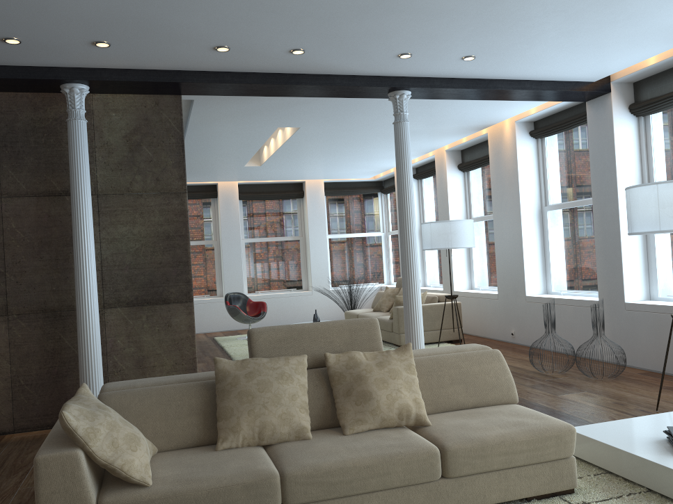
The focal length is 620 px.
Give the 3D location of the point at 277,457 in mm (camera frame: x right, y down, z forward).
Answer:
(-283, 983, 2949)

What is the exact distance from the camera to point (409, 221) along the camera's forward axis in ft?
19.5

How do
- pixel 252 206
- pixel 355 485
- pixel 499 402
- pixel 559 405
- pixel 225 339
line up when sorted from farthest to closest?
pixel 252 206 > pixel 225 339 > pixel 559 405 > pixel 499 402 > pixel 355 485

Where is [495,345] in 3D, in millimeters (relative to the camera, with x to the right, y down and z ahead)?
(2183, 1283, 8498)

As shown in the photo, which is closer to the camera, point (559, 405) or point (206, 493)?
point (206, 493)

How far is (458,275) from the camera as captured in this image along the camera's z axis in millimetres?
10192

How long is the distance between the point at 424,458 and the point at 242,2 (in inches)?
117

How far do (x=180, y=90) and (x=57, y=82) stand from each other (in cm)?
100

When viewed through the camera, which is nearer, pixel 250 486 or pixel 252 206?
pixel 250 486

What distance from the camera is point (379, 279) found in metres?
13.7

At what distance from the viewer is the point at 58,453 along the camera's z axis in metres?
2.50

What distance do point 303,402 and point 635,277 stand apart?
4701 mm

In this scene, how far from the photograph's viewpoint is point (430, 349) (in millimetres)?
3923

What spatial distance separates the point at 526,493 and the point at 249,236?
10.4 m

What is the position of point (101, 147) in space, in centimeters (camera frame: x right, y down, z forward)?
(-208, -93, 546)

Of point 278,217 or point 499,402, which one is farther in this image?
point 278,217

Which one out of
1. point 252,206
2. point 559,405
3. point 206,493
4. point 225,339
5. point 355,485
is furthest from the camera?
point 252,206

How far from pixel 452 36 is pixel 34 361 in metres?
4.38

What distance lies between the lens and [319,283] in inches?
512

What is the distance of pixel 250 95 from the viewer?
579cm

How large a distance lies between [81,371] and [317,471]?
307 centimetres

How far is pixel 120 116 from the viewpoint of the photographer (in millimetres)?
5513

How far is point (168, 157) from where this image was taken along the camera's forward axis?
18.4 feet
